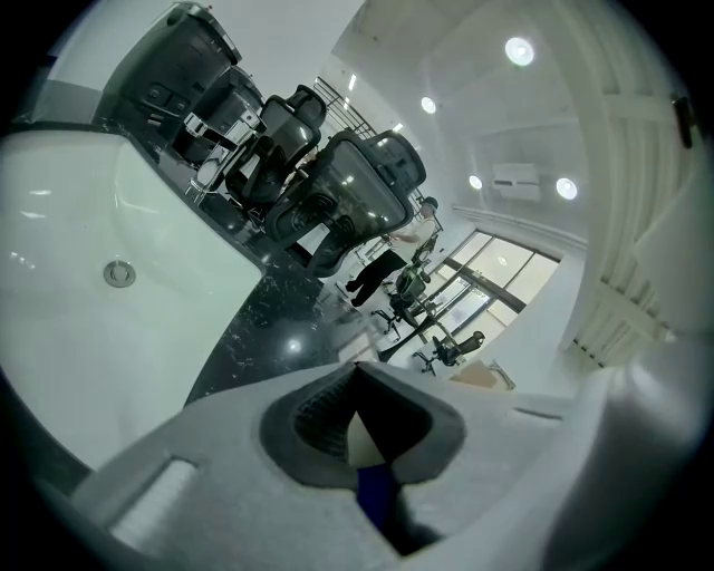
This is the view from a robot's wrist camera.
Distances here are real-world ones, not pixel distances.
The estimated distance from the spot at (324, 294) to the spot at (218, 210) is 0.28 meters.
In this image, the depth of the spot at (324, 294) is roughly 0.37 meters.
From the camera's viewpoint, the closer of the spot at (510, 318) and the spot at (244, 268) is the spot at (244, 268).
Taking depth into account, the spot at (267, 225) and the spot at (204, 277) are 0.72 meters apart.
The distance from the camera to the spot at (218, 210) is 0.25 meters.
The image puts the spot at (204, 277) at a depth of 0.15 meters.
